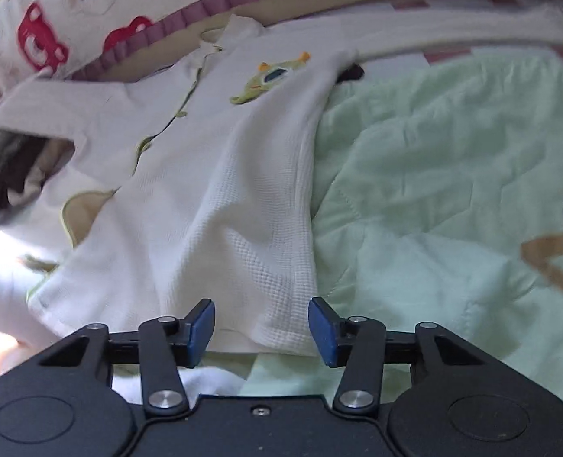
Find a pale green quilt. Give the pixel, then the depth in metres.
<460, 171>, 0.18 metres
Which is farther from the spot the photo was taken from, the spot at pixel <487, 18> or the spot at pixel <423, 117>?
The spot at pixel <487, 18>.
